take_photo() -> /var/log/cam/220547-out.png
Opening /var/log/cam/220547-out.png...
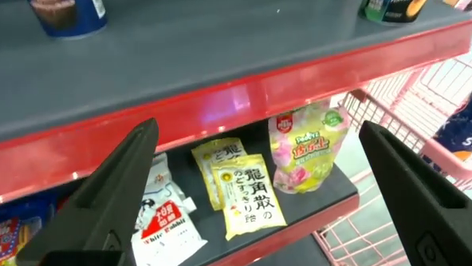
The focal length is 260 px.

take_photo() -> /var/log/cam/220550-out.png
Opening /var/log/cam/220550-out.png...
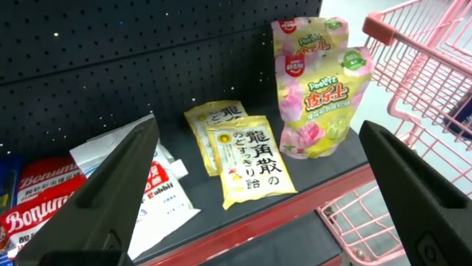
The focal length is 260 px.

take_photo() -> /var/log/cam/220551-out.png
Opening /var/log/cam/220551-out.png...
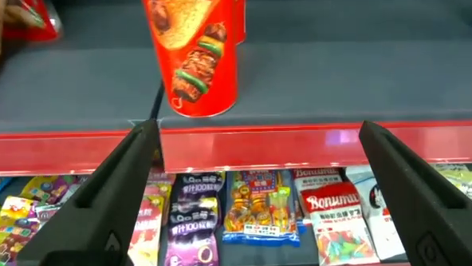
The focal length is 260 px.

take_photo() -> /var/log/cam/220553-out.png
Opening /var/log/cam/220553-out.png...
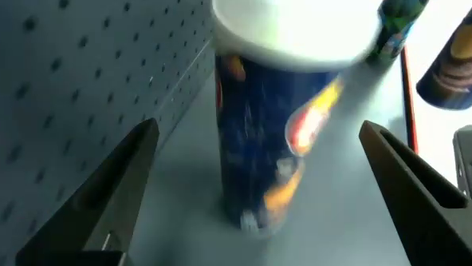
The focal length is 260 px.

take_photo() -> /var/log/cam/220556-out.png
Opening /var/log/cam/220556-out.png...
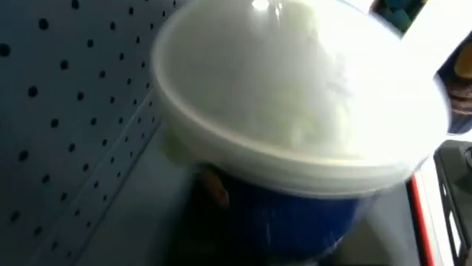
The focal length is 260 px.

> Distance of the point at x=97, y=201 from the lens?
9.0 inches
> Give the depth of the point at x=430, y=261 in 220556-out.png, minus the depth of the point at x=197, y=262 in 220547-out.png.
-11.2 inches
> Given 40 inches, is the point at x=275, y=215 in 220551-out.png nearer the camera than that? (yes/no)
yes
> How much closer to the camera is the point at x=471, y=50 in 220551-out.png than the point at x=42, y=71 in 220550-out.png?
5.2 inches
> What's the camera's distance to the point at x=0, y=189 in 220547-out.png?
7.3 inches
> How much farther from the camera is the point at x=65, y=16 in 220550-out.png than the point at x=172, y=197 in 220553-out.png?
5.3 inches
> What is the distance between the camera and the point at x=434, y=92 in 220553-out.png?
12.6 inches
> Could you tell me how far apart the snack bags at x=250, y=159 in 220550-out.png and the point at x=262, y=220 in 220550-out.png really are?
4.3 inches
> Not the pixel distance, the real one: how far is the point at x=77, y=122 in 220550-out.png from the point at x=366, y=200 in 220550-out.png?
38.6 inches
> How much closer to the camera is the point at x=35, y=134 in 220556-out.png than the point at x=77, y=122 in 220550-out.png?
14.1 inches
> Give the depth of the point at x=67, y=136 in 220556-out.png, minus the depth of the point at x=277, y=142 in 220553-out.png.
1.9 inches
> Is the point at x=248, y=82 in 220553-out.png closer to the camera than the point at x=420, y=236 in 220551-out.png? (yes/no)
no
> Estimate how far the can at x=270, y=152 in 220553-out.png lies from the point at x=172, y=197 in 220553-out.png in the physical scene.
6.6 inches
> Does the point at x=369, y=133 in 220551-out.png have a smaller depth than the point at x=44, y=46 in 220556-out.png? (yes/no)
yes
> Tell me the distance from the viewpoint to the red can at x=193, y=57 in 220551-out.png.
7.6 inches
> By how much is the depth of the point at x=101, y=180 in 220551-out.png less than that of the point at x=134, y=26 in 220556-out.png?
5.6 inches
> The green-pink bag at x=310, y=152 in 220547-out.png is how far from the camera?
21.8 inches
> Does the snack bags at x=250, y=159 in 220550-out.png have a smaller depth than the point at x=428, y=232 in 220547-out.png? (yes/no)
no
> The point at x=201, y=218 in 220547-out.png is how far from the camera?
22.6 inches
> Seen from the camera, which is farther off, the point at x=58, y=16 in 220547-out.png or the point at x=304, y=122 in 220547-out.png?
the point at x=304, y=122 in 220547-out.png
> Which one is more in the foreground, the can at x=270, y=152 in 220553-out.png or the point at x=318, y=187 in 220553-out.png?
the can at x=270, y=152 in 220553-out.png
